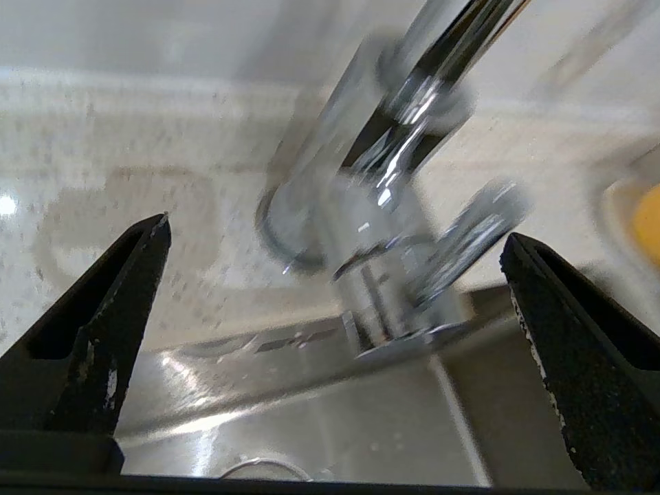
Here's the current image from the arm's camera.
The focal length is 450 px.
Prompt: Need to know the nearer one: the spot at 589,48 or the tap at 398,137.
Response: The tap at 398,137.

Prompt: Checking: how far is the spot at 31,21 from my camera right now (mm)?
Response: 166 mm.

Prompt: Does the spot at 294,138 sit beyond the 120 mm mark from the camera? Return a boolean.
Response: True

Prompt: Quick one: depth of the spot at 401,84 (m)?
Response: 0.159 m.

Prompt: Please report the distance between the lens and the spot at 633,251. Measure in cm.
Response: 38.0 cm.

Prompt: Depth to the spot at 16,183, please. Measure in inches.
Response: 7.8 in.

